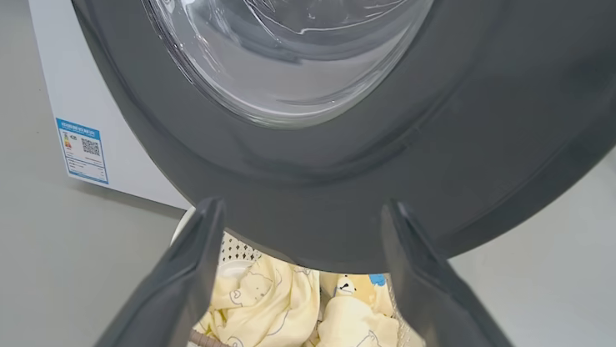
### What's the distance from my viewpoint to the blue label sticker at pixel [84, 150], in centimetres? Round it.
58cm

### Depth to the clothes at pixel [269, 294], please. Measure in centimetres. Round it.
51cm

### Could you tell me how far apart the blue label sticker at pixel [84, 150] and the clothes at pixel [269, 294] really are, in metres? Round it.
0.34m

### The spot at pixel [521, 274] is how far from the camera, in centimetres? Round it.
73cm

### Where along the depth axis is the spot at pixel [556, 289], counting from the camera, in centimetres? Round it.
72cm

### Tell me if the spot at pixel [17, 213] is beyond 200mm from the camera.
Yes

